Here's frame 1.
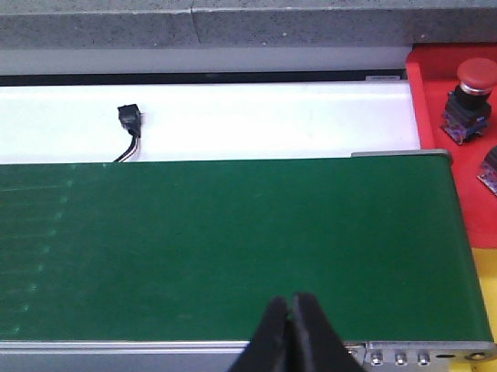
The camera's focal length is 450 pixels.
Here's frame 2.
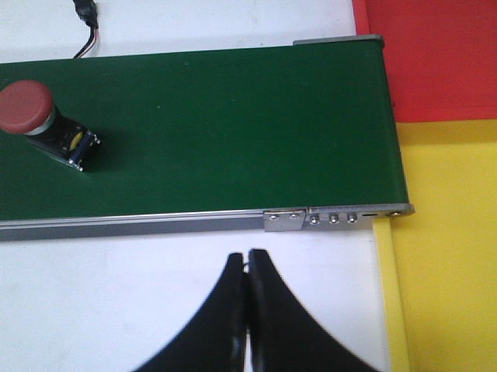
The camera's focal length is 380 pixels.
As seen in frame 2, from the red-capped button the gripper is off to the right.
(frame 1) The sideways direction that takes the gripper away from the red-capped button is left.
